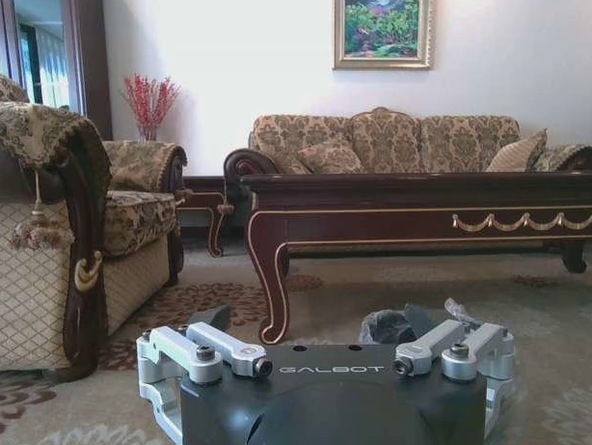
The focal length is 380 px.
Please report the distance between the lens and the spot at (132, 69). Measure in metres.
~3.007 metres
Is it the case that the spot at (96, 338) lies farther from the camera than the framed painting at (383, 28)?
no
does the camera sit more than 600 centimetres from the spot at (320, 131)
no
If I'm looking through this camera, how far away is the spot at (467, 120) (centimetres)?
~285.4 centimetres
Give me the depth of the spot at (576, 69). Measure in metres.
~3.108 metres
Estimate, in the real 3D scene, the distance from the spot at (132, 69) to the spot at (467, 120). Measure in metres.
~2.627 metres
